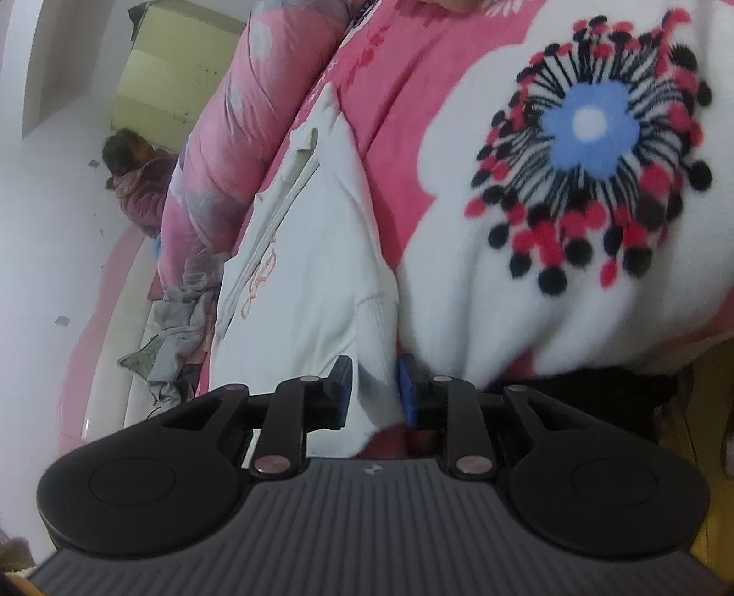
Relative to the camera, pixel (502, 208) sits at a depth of 0.136 m.
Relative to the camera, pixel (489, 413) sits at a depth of 0.083 m.
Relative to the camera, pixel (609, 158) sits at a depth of 0.096 m.
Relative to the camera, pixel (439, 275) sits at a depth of 0.157 m.
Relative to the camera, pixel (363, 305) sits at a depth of 0.164 m.
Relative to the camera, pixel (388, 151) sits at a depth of 0.254 m.
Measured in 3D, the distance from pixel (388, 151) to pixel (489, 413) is 0.222 m.
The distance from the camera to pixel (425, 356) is 0.152 m.
